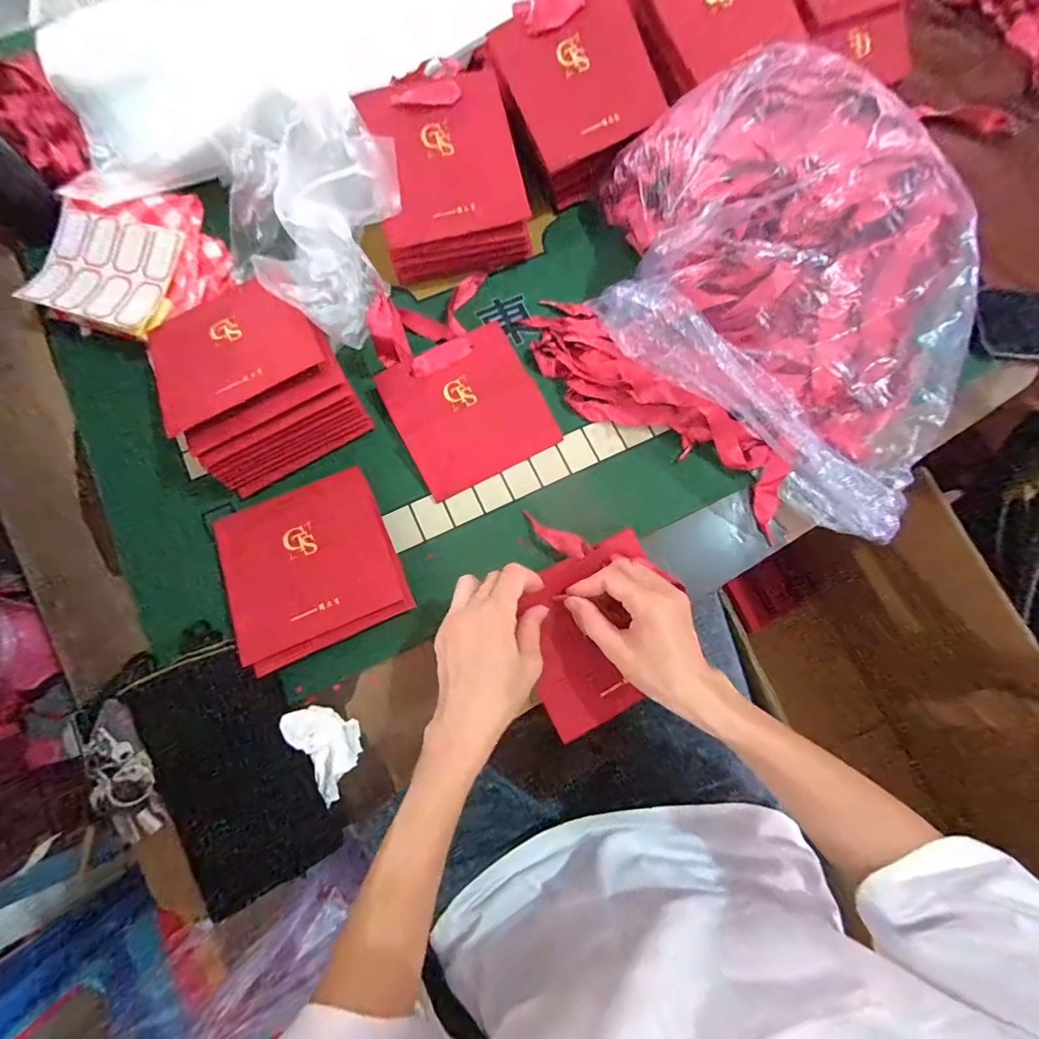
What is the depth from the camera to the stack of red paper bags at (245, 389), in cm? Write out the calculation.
Opposite edges: (202, 304), (294, 472)
Real span parallel to the image plane ~ 17.8 cm
Apparent span = sqrt((294 - 202)**2 + (472 - 304)**2) = 192 px
Focal length ~ 480 px
Distance = focal length * real span / apparent span = 480 * 17.8 / 192 = 44.5 cm
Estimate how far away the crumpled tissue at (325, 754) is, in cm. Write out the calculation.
Opposite edges: (286, 713), (339, 799)
Real span parallel to the image plane ~ 8.5 cm
Apparent span = sqrt((339 - 286)**2 + (799 - 713)**2) = 101 px
Distance = focal length * real span / apparent span = 480 * 8.5 / 101 = 40.4 cm
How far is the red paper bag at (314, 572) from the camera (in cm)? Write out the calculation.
Opposite edges: (227, 603), (390, 538)
Real span parallel to the image plane ~ 15.8 cm
Apparent span = sqrt((390 - 227)**2 + (603 - 538)**2) = 175 px
Distance = focal length * real span / apparent span = 480 * 15.8 / 175 = 43.3 cm
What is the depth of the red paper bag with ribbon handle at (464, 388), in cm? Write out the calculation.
Opposite edges: (380, 295), (473, 486)
Real span parallel to the image plane ~ 20.6 cm
Apparent span = sqrt((473 - 380)**2 + (486 - 295)**2) = 212 px
Distance = focal length * real span / apparent span = 480 * 20.6 / 212 = 46.6 cm
